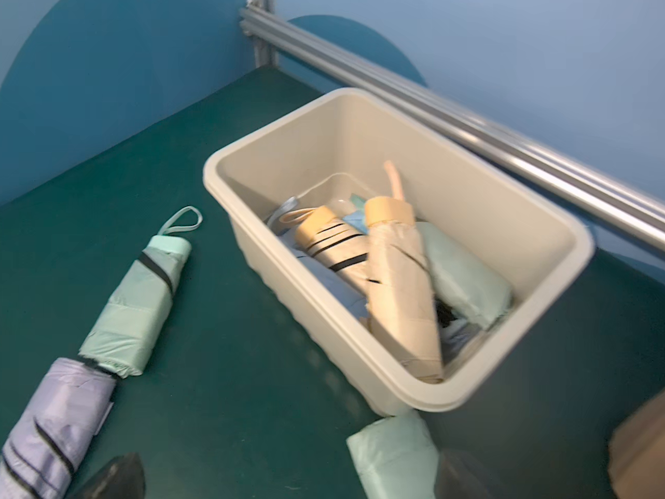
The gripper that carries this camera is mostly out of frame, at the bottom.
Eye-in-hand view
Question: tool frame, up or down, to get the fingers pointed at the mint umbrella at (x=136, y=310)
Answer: down

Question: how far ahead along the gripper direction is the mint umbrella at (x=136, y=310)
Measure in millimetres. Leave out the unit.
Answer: 270

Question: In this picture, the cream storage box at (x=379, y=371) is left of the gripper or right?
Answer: right

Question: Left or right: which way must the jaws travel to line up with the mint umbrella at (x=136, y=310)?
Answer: left

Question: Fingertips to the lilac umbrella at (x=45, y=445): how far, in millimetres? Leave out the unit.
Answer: 315

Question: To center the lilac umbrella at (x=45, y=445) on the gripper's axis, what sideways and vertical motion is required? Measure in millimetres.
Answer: 215 left and 172 down

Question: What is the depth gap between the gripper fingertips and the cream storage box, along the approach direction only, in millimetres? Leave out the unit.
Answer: 128

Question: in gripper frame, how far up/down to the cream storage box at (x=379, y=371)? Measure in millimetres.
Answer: 71 down

